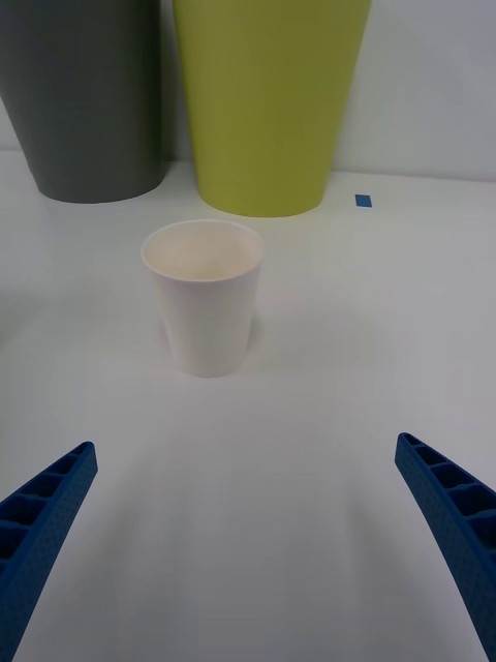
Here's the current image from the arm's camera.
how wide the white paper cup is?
5.5cm

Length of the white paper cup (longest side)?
9.9cm

